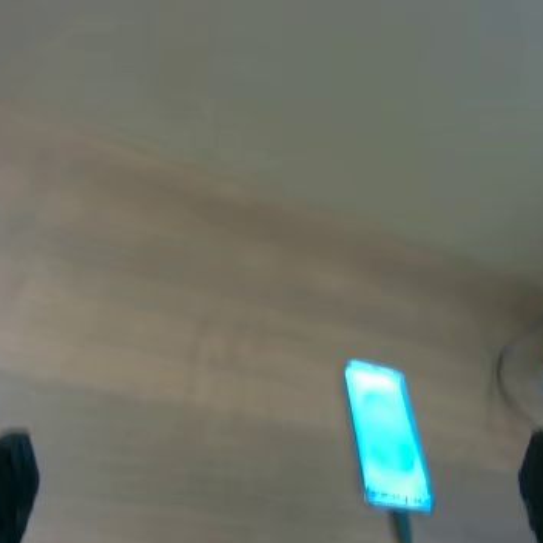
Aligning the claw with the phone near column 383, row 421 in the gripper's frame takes 9.7 cm to the right and 26.6 cm down.
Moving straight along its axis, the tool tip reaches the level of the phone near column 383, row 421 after 30.4 cm.
